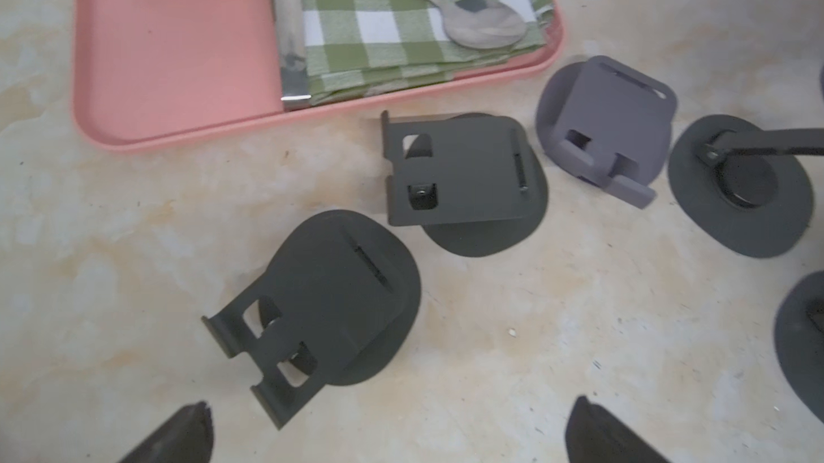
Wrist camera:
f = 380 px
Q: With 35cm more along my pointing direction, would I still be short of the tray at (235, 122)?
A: Nope
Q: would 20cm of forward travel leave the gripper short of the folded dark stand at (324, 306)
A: Nope
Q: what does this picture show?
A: several folding stands, most of them dark grey, sit on a marbled tabletop next to a pink tray holding a checked cloth and metal utensils.
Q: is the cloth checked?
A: yes, it's checked
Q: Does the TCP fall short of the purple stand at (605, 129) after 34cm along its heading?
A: Nope
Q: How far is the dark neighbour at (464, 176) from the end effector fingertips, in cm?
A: ~13.3cm
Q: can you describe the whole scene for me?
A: a beige marbled surface has a group of folding stands with rounded bases spread across it, mostly dark grey with one purplish one. at the top is a pink tray with a folded green and white checked cloth and metal utensils on it. dark, blurry gripper tips poke in along the bottom edge.
